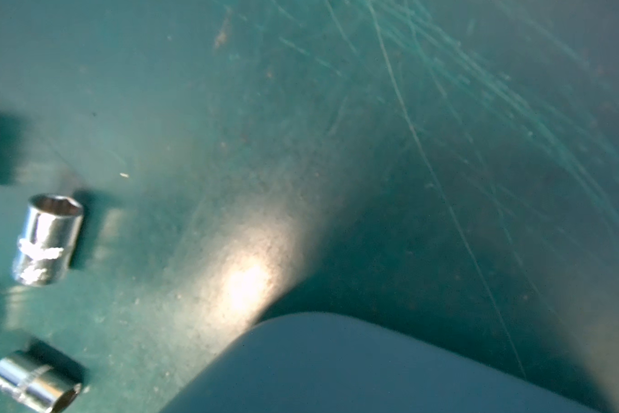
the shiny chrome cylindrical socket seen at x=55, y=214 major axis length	1.2 in.
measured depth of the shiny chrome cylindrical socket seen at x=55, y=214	3.5 in.
